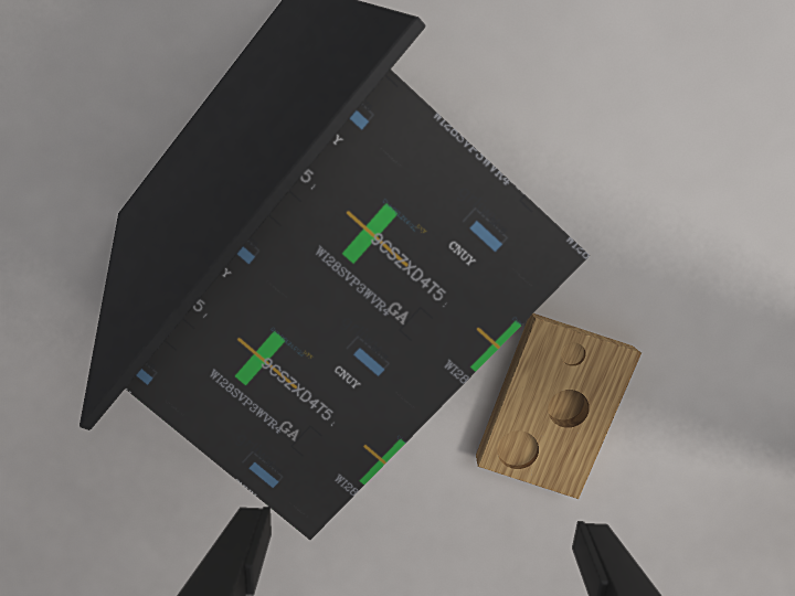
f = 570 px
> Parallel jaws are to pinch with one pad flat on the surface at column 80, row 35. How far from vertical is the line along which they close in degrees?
Around 0°.
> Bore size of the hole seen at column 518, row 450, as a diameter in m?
Around 0.024 m.
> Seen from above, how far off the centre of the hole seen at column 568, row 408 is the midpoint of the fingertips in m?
Around 0.094 m.
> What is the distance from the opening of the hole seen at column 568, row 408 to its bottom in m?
Around 0.011 m.
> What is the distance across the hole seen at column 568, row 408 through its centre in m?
Around 0.023 m.
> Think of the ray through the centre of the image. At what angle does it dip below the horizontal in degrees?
Around 78°.
